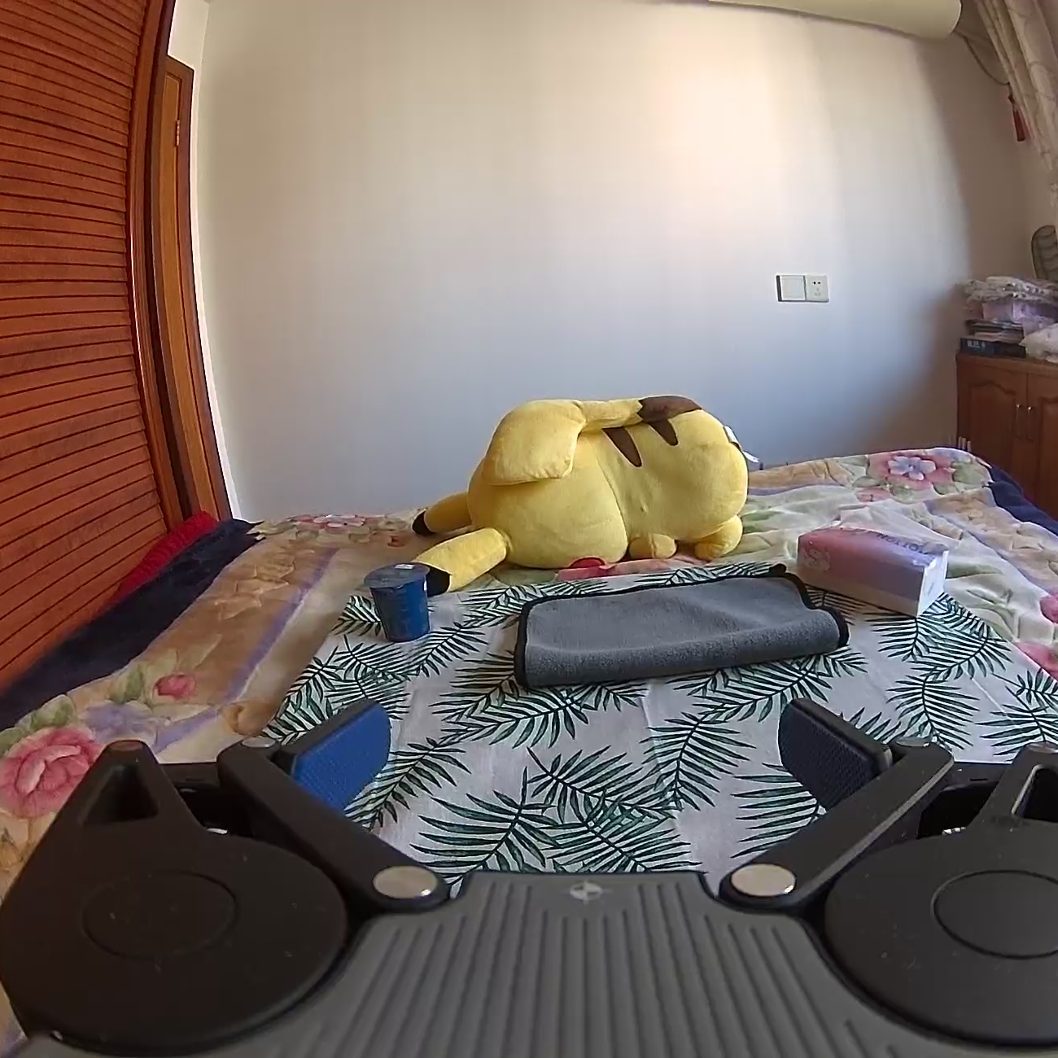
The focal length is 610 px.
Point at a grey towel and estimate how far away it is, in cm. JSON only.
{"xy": [678, 636], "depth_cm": 54.2}
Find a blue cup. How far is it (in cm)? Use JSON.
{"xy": [397, 601], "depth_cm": 57.9}
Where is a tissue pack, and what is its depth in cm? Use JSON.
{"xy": [874, 568], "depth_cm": 57.2}
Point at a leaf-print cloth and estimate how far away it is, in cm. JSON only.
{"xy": [549, 782], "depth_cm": 38.5}
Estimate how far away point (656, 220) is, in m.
1.567
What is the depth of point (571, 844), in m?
0.329
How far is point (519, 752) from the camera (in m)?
0.416
